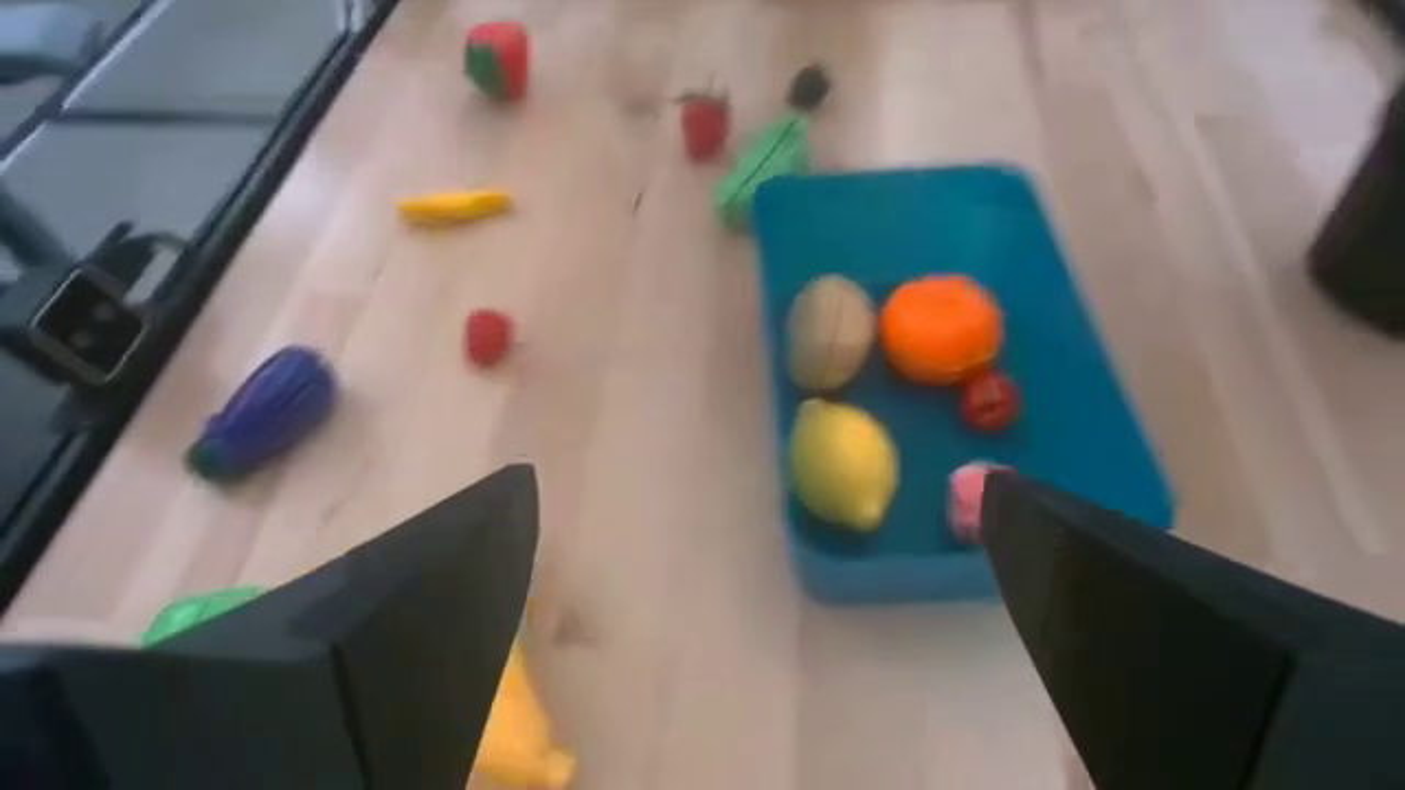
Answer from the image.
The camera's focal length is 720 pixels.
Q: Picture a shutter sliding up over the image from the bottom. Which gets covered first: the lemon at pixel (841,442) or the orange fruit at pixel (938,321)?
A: the lemon
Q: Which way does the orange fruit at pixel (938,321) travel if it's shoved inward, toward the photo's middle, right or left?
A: left
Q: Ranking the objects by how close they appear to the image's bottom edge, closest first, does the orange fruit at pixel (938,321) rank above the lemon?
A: no
